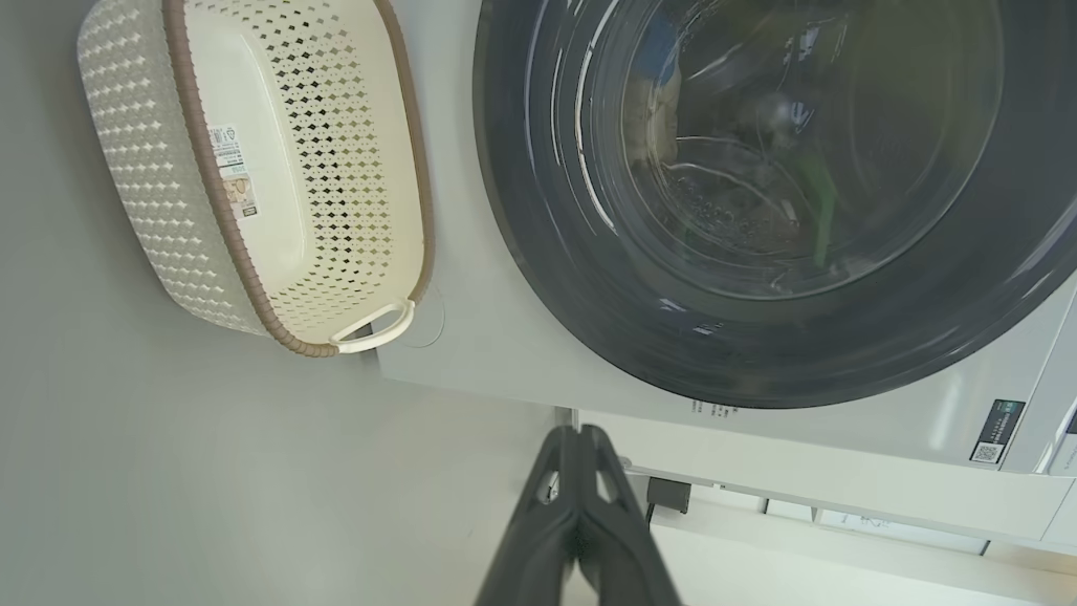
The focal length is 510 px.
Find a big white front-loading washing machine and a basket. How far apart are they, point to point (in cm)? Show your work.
Big white front-loading washing machine: at (838, 223), depth ≈ 43.7 cm
Basket: at (251, 101), depth ≈ 47.2 cm
Difference across the image ≈ 55.1 cm
Depth difference = 47.2 − 43.7 = 3.5 cm
Straight-line distance = √(difference across the image² + depth difference²) = √(55.1² + 3.5²) = 55.2 cm
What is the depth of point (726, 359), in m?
0.473
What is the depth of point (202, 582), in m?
0.465
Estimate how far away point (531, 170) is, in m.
0.456
